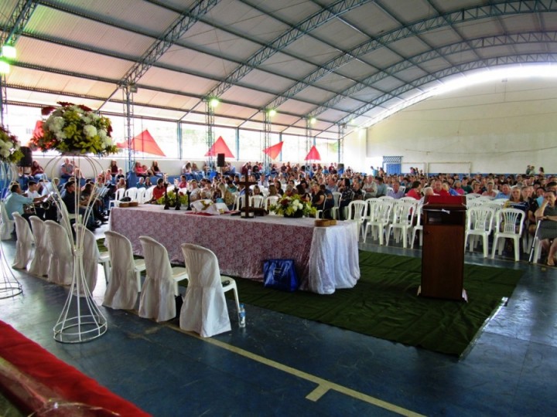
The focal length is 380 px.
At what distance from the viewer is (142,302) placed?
390 centimetres

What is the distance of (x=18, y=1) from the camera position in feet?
31.1

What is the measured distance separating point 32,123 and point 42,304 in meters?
12.1

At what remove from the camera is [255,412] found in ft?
7.67

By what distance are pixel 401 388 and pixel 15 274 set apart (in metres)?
5.50

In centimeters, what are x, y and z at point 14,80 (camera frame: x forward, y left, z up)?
(1230, 853, 413)

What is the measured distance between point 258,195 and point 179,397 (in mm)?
6539

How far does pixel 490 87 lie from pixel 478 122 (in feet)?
6.45

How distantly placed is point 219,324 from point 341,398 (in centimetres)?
142

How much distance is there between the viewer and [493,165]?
2181cm

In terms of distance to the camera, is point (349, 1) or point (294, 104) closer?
point (349, 1)

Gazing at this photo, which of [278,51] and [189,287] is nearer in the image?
[189,287]

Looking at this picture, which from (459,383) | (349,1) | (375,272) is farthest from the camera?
(349,1)

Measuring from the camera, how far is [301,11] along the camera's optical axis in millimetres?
13070

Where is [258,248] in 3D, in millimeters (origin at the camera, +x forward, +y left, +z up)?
(4961, 257, -518)

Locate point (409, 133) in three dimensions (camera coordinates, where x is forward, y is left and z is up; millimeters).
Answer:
(25219, -8674, 4990)

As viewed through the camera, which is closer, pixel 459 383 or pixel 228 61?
pixel 459 383

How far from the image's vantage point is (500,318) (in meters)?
3.81

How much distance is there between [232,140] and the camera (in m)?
21.8

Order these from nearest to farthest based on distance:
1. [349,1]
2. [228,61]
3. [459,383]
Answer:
[459,383], [349,1], [228,61]

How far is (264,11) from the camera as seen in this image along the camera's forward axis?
12586mm

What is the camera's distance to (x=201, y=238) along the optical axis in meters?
5.53

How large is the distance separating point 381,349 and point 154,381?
5.90 ft
